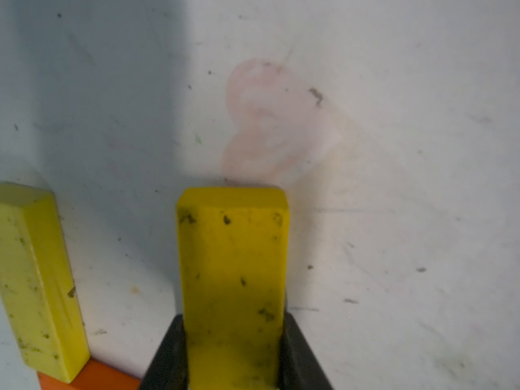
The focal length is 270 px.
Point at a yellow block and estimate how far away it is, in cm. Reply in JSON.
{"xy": [14, 211], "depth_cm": 9.9}
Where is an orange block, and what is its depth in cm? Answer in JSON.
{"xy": [100, 385], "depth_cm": 13.0}
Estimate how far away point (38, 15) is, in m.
0.09
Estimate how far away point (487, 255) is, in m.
0.07
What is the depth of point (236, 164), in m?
0.08
